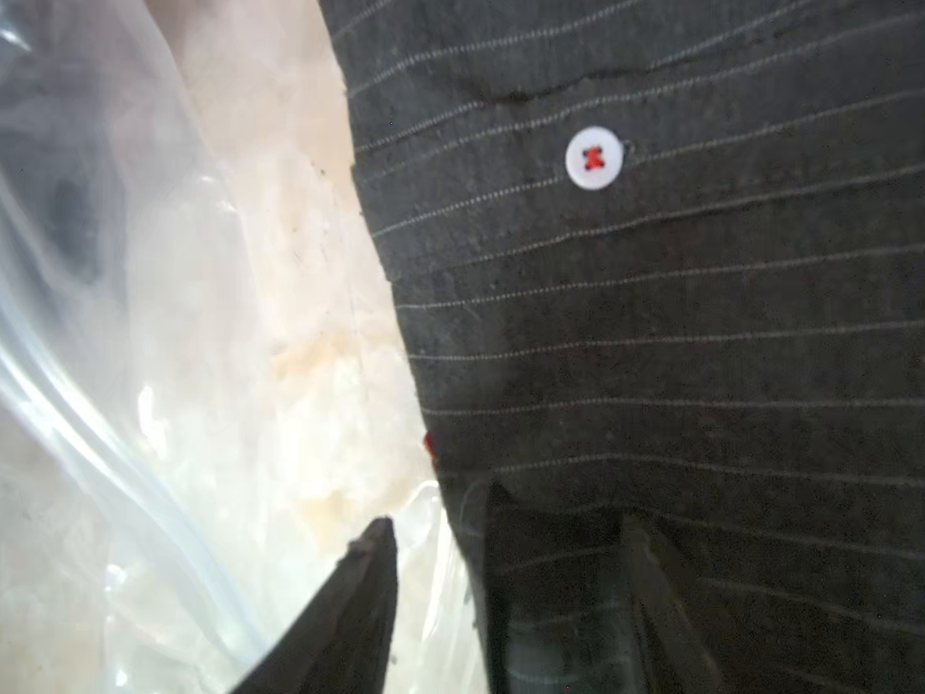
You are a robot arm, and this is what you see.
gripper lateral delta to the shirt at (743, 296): right: 0.054m
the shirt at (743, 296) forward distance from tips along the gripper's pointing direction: 0.024m
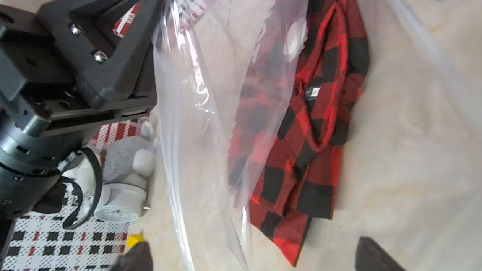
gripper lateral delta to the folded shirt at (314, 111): right: 0.072m
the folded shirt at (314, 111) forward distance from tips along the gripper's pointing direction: 0.202m
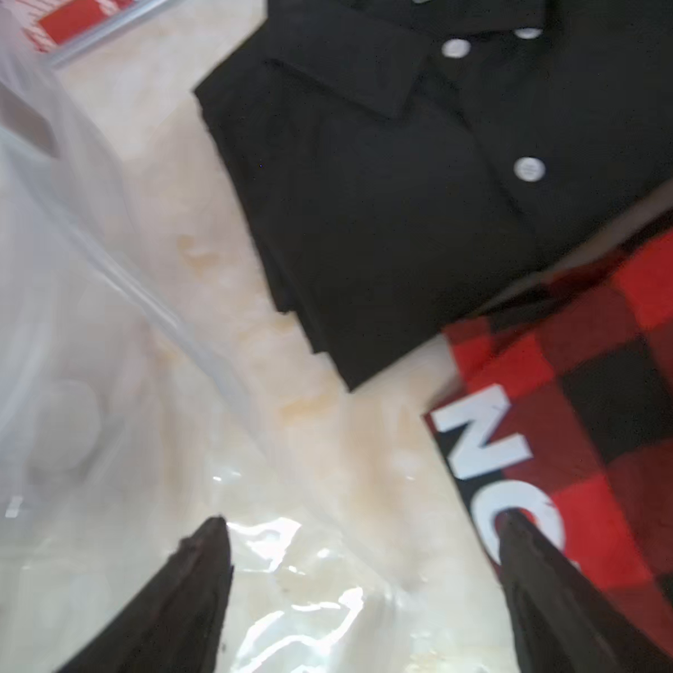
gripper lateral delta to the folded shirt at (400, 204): right: 0.021m
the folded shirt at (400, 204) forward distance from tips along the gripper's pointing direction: 0.144m
